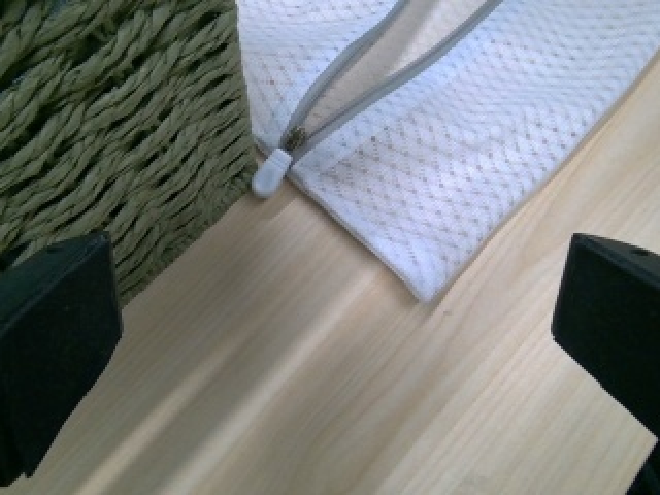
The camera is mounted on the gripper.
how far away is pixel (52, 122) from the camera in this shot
8.4 centimeters

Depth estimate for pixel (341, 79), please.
19.3 centimeters

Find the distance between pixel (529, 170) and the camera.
18.4 centimeters

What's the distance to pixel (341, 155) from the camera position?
18.1 centimeters

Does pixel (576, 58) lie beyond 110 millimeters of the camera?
Yes

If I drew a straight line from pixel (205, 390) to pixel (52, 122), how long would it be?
10.1 centimeters

